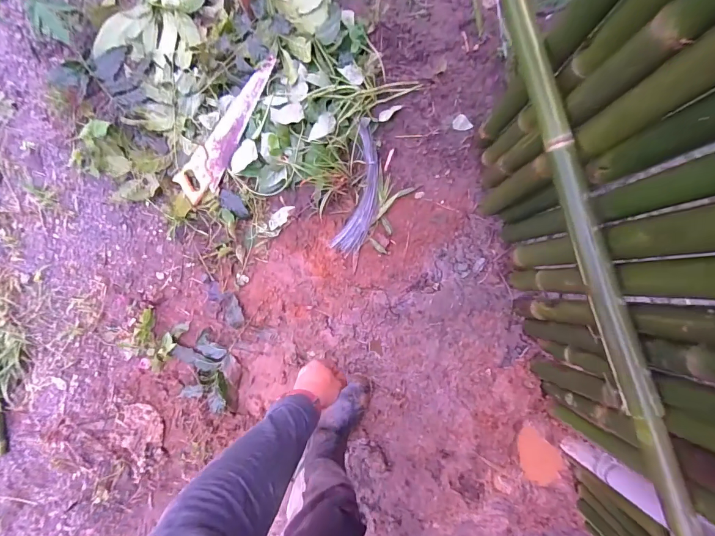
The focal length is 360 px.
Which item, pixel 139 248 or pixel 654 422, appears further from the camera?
pixel 139 248

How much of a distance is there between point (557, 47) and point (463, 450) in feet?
3.09

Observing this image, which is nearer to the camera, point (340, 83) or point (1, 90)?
point (340, 83)

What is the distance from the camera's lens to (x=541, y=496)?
3.215ft

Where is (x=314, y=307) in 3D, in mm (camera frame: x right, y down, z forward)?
(-128, 119, 1083)

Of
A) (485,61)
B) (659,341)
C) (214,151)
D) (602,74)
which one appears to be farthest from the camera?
(214,151)

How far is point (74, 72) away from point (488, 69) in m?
1.27

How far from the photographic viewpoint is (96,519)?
125.2 cm

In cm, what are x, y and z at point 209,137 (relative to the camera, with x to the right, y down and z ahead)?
(-44.7, -39.4, 109.7)

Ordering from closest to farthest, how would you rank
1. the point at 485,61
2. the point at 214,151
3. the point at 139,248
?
1. the point at 485,61
2. the point at 214,151
3. the point at 139,248

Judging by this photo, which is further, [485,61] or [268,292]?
[268,292]

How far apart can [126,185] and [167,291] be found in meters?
0.38

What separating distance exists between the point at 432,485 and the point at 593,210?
849 millimetres

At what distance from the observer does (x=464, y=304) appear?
1.00m

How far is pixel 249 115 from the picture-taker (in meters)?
1.04

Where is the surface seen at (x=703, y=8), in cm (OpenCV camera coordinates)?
(34.0, -25.6, 35.7)

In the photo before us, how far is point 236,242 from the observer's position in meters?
1.13

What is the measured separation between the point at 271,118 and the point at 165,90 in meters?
0.44

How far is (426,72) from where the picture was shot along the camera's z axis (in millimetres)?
976

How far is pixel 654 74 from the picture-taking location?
1.390 ft

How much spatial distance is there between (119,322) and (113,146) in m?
0.57

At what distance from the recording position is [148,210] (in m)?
1.19

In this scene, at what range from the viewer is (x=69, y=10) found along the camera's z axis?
3.874 ft
